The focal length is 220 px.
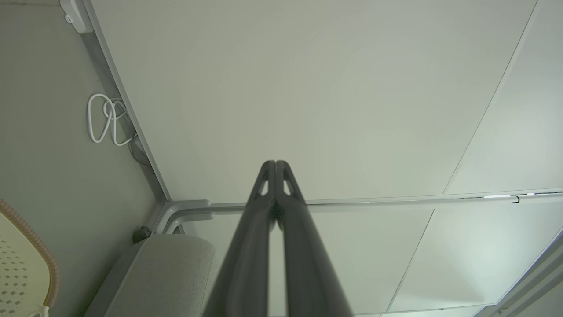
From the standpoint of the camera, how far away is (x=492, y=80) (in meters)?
0.657

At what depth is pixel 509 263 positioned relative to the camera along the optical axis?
3.957 ft

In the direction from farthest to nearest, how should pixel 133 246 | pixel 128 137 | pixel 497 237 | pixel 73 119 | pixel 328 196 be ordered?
pixel 497 237 > pixel 328 196 > pixel 128 137 > pixel 133 246 > pixel 73 119

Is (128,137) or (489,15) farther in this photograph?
(128,137)

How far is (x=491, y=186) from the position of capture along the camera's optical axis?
0.905m

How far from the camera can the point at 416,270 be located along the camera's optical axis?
1220 millimetres

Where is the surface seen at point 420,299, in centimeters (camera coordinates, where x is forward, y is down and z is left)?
(143.0, 101.3, -95.3)

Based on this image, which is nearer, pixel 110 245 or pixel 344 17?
pixel 344 17

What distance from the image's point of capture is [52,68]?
502mm

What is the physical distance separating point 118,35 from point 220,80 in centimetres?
29.6

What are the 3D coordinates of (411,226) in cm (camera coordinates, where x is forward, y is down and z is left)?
(102.2, 35.7, -62.7)

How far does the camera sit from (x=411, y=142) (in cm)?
77.9

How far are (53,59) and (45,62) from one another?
0.024 m

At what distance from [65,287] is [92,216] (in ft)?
0.602

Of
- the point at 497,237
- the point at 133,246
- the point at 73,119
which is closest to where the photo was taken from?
the point at 73,119

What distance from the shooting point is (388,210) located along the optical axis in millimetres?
958

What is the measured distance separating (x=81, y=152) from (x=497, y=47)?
4.078 feet

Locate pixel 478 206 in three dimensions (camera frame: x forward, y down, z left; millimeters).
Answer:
(932, 244, -881)

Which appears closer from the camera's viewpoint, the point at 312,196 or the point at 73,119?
the point at 73,119

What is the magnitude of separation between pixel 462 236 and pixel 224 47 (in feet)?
4.493

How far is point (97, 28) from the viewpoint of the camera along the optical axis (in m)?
0.564

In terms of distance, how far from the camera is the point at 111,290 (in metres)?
0.537

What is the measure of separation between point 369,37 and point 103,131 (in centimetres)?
84.9
